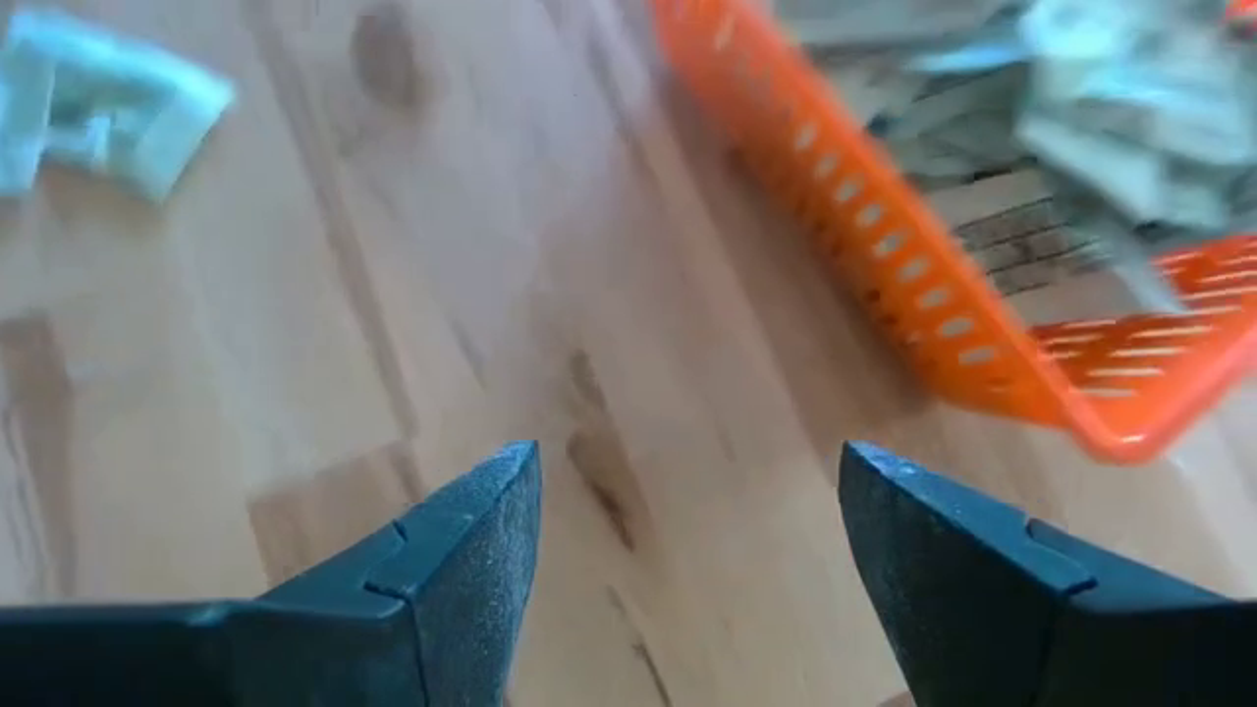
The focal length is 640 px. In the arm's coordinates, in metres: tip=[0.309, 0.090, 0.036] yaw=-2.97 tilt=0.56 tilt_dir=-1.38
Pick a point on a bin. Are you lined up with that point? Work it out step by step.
Bin: at (924, 295)
Going straight down, the gripper lands at: (681, 471)
Error right in the image ≈ 0.047 m
Error up in the image ≈ 0.035 m
Image right, in the arm's axes = (cos(yaw), sin(yaw)) = (cos(-2.97), sin(-2.97)) = (-0.985, -0.171)
Image up, in the arm's axes = (-sin(yaw), cos(yaw)) = (0.171, -0.985)
Move = error right * image right + error up * image up = 0.047 * (-0.985, -0.171) + 0.035 * (0.171, -0.985) = (-0.040, -0.043) m
Goal = tip + move = (0.309, 0.090) + (-0.040, -0.043) = (0.269, 0.047) m
Length of the move = sqrt((-0.040)^2 + (-0.043)^2) = 0.059 m
Lined up (within 0.02 m)? 0.059 >= 0.02, so no
